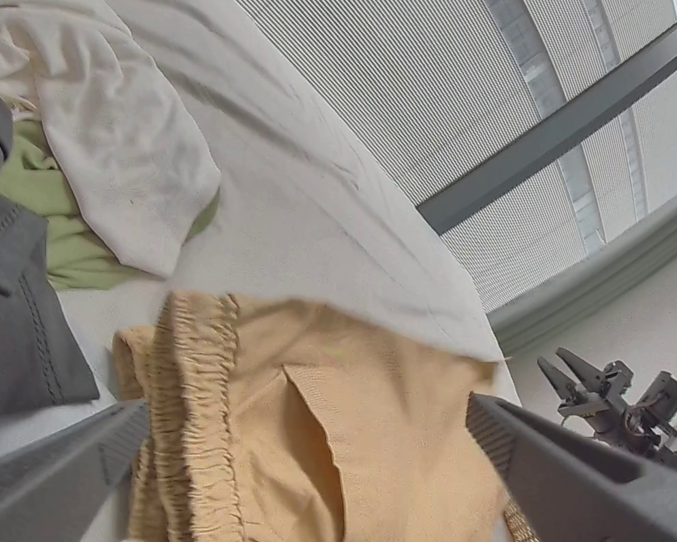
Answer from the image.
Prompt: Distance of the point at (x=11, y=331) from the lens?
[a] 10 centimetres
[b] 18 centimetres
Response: a

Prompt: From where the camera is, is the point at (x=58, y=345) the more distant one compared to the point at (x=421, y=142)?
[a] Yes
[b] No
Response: b

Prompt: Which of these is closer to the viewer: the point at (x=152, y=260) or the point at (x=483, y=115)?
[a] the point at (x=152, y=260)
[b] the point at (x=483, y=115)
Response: a

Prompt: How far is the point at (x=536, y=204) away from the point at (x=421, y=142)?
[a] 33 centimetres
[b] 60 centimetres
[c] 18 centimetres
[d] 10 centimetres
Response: b

